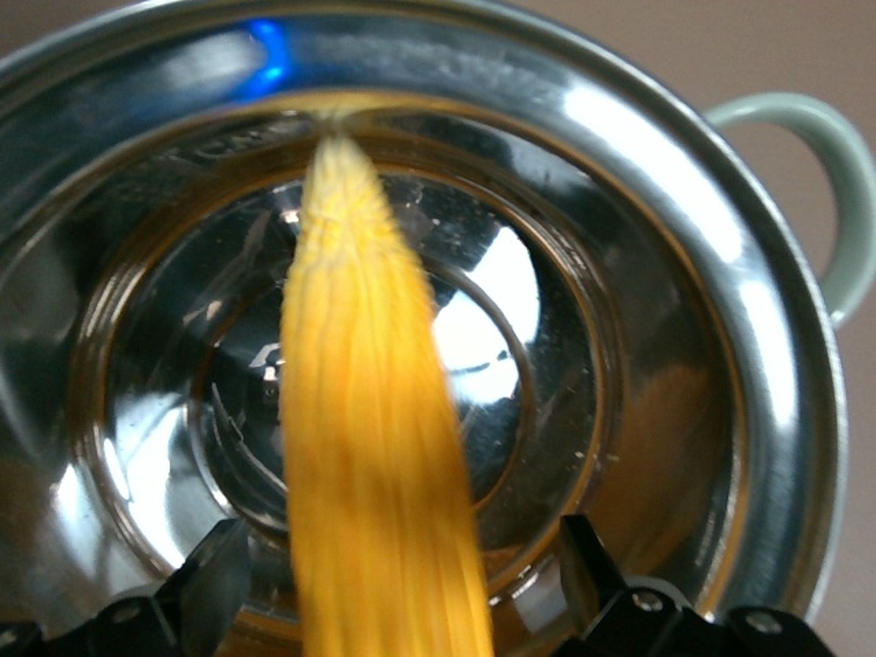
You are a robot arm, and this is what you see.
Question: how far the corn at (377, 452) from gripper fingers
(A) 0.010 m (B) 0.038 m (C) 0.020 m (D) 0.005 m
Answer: (B) 0.038 m

